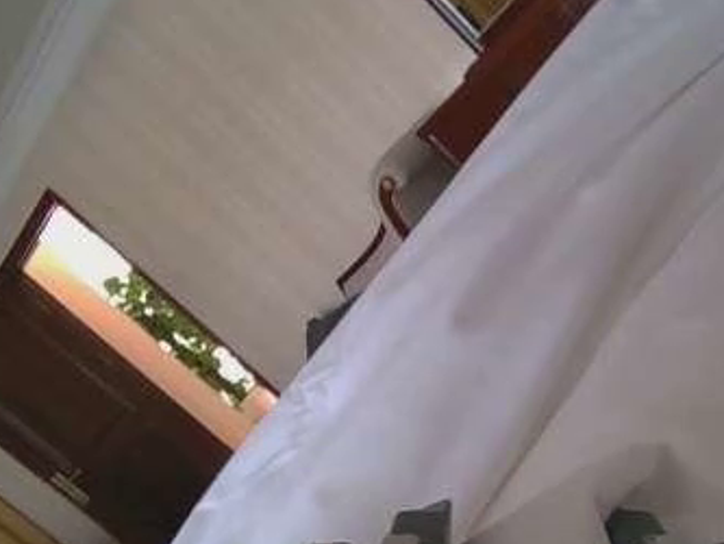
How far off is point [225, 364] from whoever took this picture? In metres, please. 5.73
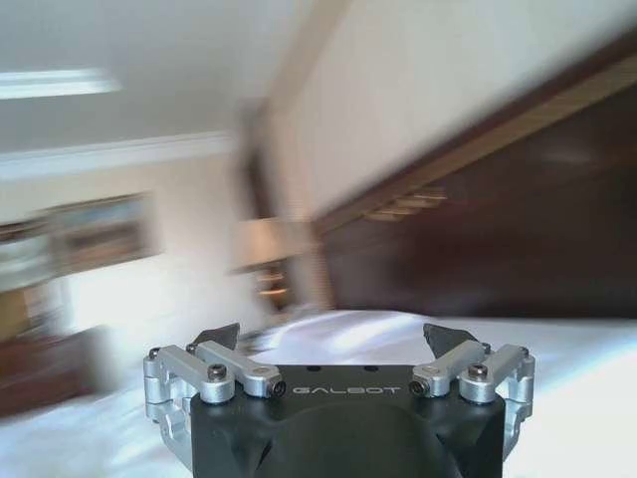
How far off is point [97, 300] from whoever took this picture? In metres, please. 3.30
